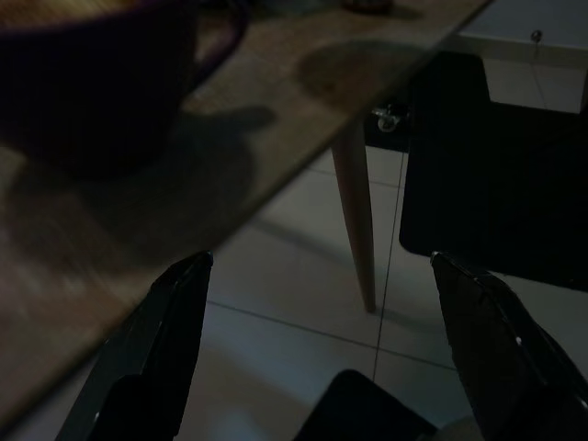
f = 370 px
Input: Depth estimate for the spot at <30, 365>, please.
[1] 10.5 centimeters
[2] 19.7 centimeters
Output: 1
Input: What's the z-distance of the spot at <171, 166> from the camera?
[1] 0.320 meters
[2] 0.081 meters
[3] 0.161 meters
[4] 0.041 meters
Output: 3
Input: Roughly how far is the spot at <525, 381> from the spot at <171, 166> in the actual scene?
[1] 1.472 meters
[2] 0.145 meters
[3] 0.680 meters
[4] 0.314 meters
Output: 2
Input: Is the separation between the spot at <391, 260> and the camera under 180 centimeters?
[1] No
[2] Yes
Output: 2
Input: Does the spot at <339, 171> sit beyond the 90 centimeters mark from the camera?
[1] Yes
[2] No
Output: 2
